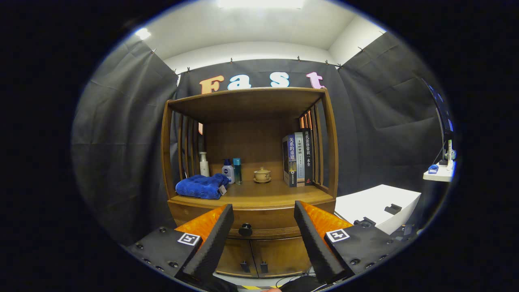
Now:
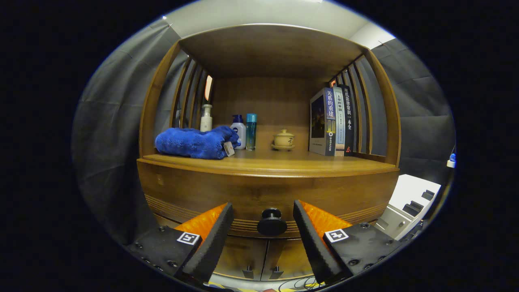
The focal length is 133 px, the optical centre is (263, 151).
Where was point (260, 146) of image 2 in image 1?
[245, 180]
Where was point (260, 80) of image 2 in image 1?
[241, 124]
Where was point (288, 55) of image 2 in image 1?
[258, 107]
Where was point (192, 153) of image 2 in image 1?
[201, 196]
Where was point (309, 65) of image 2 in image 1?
[277, 111]
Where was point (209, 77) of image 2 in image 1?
[200, 124]
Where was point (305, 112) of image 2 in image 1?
[279, 149]
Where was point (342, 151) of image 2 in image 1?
[303, 182]
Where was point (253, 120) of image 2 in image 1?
[238, 163]
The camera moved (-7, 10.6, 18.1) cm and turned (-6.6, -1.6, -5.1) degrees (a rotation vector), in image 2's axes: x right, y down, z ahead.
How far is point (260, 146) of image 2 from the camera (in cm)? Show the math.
Same point in image 1: (245, 180)
Lens distortion: too large to triangulate
Depth ≈ 55.7 cm
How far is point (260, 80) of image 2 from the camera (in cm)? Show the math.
Same point in image 1: (241, 124)
Lens distortion: too large to triangulate
Depth ≈ 53.3 cm
